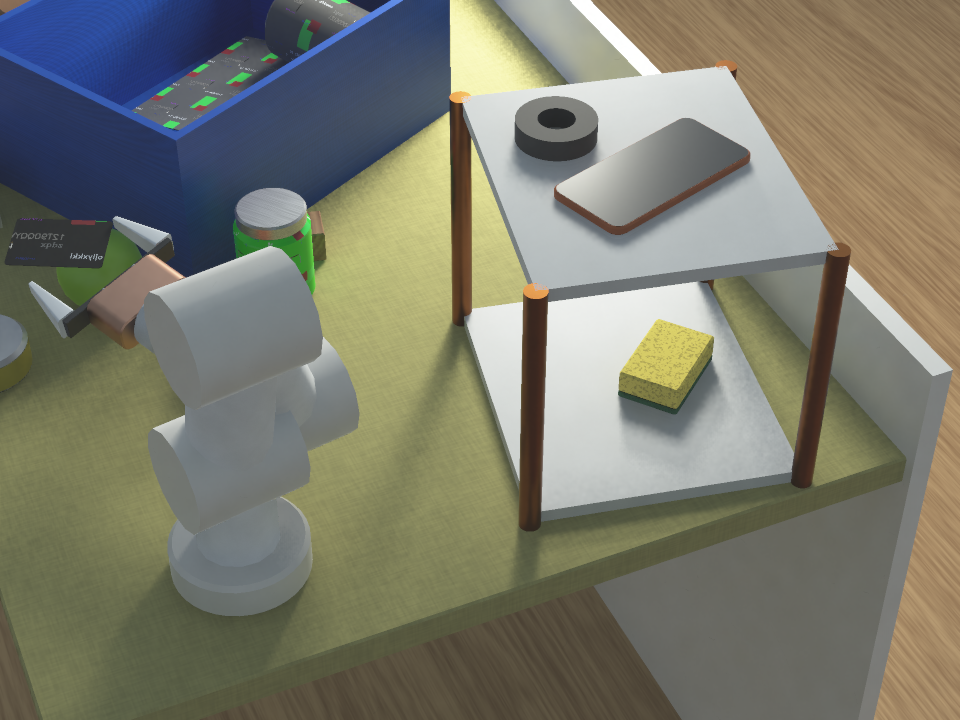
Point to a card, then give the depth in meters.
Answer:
[59,243], 1.573 meters

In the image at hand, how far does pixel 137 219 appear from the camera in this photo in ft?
5.764

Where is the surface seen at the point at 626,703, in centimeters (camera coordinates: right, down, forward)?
(18.4, 43.1, 226.2)

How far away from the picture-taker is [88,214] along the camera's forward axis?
5.937 ft

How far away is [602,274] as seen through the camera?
1366 mm

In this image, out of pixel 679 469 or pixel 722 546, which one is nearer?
pixel 679 469

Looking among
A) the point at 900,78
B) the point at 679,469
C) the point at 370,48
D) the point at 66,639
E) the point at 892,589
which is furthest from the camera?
the point at 900,78

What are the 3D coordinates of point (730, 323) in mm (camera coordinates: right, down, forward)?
(238, -35, 1713)

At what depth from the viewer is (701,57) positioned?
343.6 centimetres

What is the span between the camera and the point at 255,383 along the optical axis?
1.266 metres

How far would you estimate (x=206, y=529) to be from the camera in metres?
1.383

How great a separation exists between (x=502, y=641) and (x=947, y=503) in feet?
2.216

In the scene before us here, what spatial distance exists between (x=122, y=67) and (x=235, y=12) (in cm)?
17.7

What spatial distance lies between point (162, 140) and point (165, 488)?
0.398 metres

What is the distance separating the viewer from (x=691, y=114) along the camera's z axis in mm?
1534

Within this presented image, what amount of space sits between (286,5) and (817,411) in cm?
76.7

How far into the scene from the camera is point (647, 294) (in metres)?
1.726

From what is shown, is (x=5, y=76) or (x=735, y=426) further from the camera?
(x=5, y=76)
